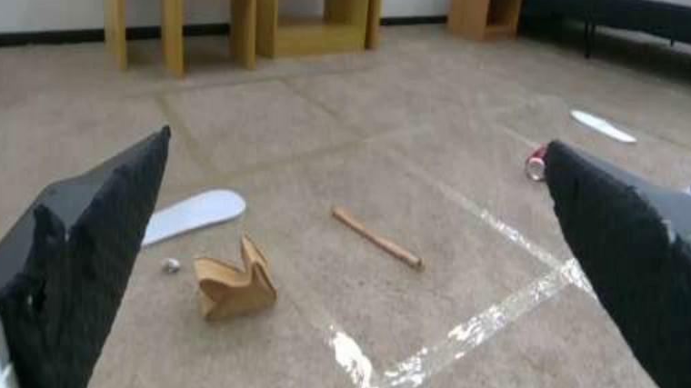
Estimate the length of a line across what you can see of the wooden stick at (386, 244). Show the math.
True size ~ 23.7 cm
Edges: (332, 210), (423, 267)
Size in pixels = sqrt((423 - 332)**2 + (267 - 210)**2) = 107 px
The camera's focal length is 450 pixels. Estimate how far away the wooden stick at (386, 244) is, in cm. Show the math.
Depth = focal length * true size / size in pixels = 450 * 23.7 / 107 = 99.7 cm
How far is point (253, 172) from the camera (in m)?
1.192
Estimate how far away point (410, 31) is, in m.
2.958
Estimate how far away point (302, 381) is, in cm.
67.2
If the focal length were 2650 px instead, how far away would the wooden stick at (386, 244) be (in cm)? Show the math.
Depth = focal length * true size / size in pixels = 2650 * 23.7 / 107 = 587.0 cm
